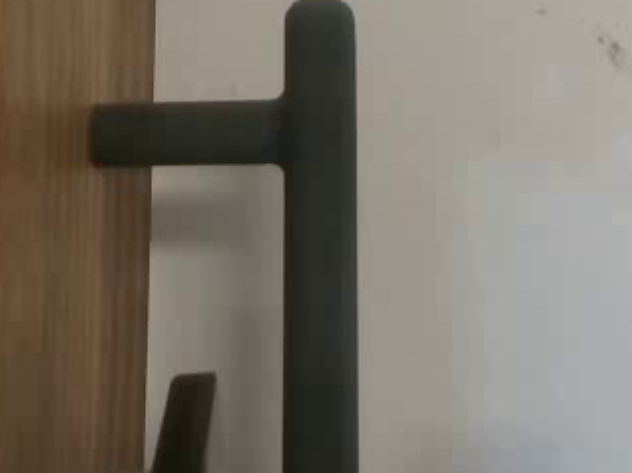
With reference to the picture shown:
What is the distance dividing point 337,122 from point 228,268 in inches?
3.19

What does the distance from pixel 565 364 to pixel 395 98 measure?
3.13 inches

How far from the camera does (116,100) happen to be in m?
0.278

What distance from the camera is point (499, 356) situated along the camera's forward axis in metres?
0.302

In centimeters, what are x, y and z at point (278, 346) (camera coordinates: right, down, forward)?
(-1.0, 2.8, 30.8)

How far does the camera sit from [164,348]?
1.019ft

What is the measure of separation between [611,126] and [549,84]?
0.019 metres

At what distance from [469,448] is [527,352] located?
0.027m

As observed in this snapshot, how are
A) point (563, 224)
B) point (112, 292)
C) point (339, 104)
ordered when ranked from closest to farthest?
point (339, 104)
point (112, 292)
point (563, 224)

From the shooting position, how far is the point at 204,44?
32.3 centimetres

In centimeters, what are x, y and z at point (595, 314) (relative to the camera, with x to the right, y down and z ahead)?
(6.8, 1.9, 30.1)

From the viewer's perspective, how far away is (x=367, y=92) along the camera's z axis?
0.316 metres

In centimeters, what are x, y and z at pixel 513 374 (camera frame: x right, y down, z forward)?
(4.8, 3.4, 30.1)

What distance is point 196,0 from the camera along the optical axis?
32.5cm

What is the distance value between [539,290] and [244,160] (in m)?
0.093

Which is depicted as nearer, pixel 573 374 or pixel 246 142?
pixel 246 142

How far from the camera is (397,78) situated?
316 mm

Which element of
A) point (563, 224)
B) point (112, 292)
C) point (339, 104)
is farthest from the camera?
point (563, 224)

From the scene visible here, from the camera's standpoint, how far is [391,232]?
31.0 centimetres

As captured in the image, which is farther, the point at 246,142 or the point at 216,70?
the point at 216,70

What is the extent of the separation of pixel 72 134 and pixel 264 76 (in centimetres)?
9.1

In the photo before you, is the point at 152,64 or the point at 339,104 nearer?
the point at 339,104

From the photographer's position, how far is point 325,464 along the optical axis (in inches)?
9.21
